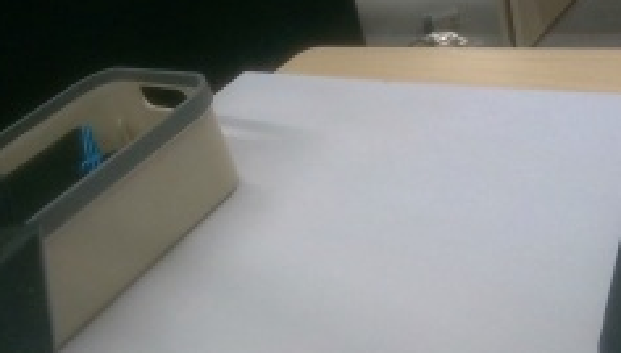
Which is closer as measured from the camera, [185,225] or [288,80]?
[185,225]

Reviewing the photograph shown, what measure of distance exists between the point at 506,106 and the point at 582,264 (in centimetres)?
16.5

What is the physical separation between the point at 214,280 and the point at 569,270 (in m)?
0.210

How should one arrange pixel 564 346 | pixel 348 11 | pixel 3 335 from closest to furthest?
1. pixel 3 335
2. pixel 564 346
3. pixel 348 11

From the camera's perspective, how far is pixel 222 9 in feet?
4.608

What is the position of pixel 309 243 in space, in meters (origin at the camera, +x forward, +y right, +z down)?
(0.373, -0.002, 0.044)

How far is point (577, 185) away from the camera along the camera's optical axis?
0.341m

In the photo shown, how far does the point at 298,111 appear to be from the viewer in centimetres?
53.0

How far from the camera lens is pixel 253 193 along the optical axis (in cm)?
44.3

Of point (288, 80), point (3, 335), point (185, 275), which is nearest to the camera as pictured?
point (3, 335)

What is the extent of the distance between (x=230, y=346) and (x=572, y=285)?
182mm

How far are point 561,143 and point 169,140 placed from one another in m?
0.256

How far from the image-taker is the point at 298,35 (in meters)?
1.552

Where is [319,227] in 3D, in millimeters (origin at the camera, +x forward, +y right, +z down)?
(383, 5, 35)

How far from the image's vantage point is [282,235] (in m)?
0.388

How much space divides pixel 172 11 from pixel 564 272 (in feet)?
3.950

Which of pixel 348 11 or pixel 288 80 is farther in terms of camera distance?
pixel 348 11

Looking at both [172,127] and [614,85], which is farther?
[614,85]

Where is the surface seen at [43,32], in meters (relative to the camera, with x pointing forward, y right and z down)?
(1.149, -0.549, -0.295)

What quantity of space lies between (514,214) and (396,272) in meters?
0.076

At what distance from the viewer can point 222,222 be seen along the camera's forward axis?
424 millimetres

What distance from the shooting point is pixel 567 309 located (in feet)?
0.903

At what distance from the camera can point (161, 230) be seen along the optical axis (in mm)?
405
